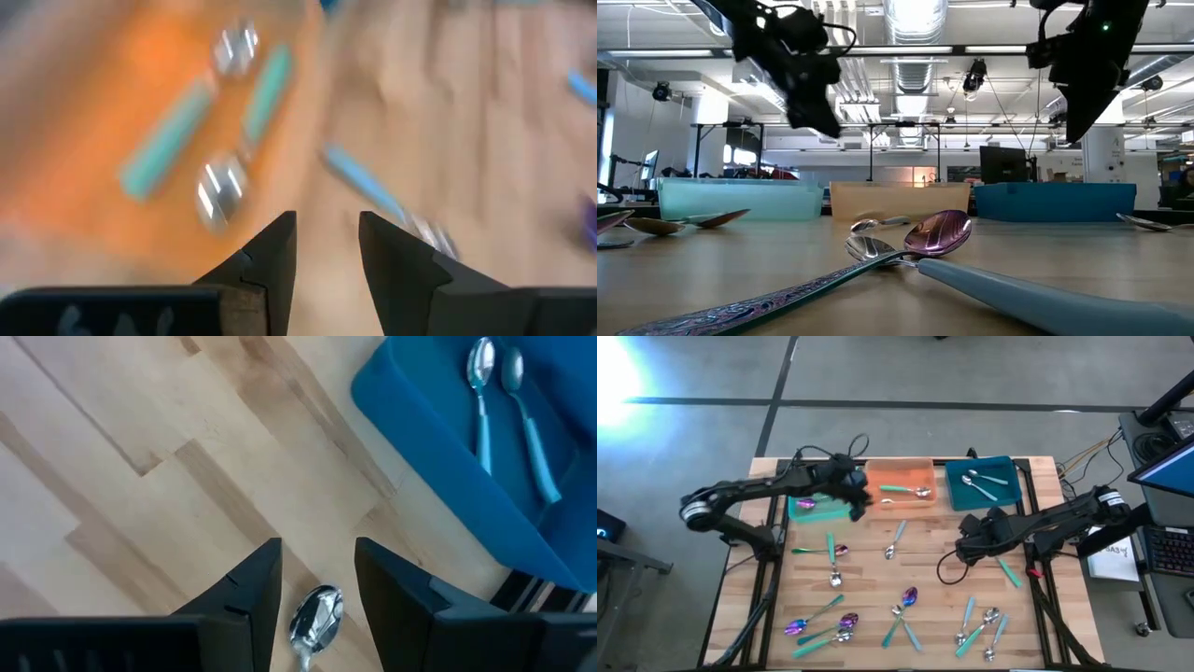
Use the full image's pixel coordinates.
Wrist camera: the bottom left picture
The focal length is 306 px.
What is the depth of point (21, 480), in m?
0.178
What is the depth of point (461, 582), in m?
0.278
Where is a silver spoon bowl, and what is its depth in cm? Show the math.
Position in the image: (317, 615)
Opposite edges: (293, 615), (333, 638)
Apparent size = √((333 - 293)² + (638 - 615)²) = 46 px
Physical size ≈ 3.3 cm
Depth = focal length · physical size / apparent size = 306 · 3.3 / 46 = 22.0 cm
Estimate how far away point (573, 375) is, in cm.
28.4
